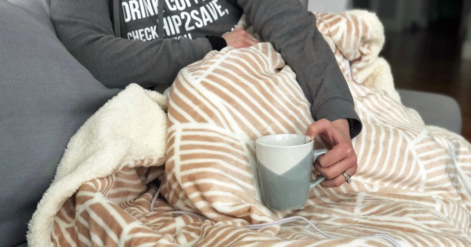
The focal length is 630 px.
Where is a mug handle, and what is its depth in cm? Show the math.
Pixel: (318, 176)
Edge pixels: (311, 189), (319, 149)
Apparent size = √((319 - 311)² + (189 - 149)²) = 41 px
Real size ≈ 6.1 cm
Distance from the camera = focal length × real size / apparent size = 630 × 6.1 / 41 = 93.7 cm
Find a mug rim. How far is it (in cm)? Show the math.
Pixel: (280, 146)
Edge pixels: (255, 140), (313, 141)
Apparent size = √((313 - 255)² + (141 - 140)²) = 58 px
Real size ≈ 8.4 cm
Distance from the camera = focal length × real size / apparent size = 630 × 8.4 / 58 = 91.2 cm
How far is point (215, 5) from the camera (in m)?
1.251
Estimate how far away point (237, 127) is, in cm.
95.3
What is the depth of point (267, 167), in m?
0.879
